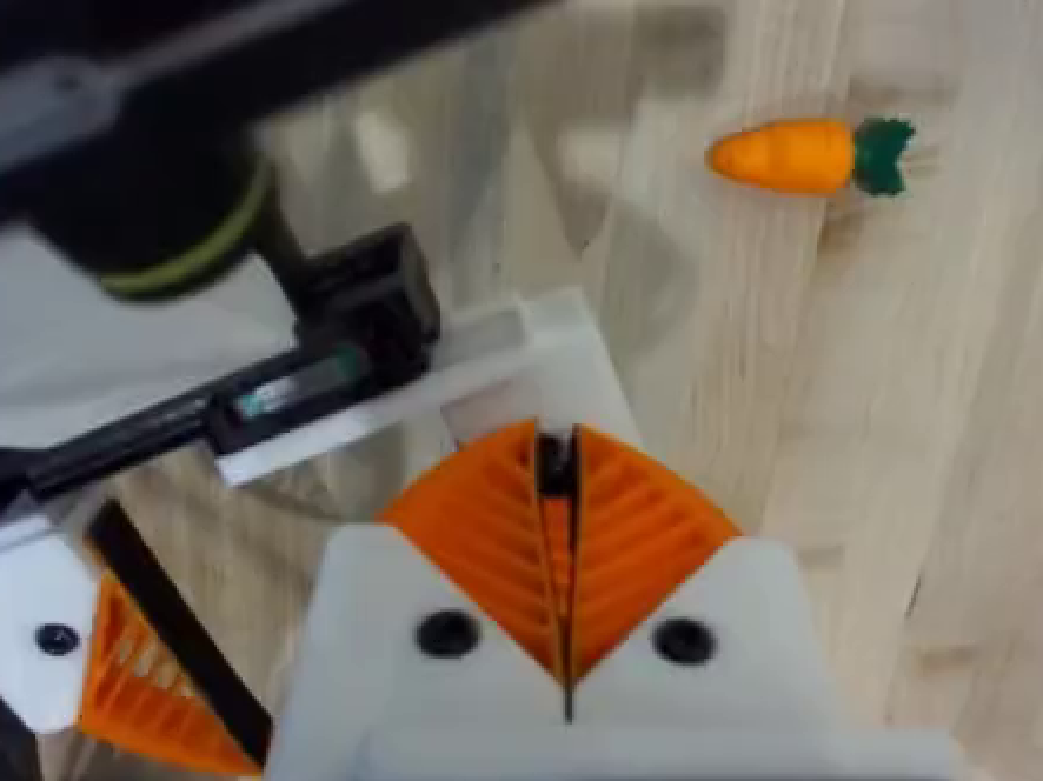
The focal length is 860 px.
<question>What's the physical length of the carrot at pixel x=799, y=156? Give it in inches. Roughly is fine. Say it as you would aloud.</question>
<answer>Three inches</answer>
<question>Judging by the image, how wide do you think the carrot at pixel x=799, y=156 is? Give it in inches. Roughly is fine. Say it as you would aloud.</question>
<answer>One inch</answer>
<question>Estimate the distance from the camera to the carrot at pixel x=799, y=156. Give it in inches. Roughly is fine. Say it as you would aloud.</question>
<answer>Thirteen inches</answer>
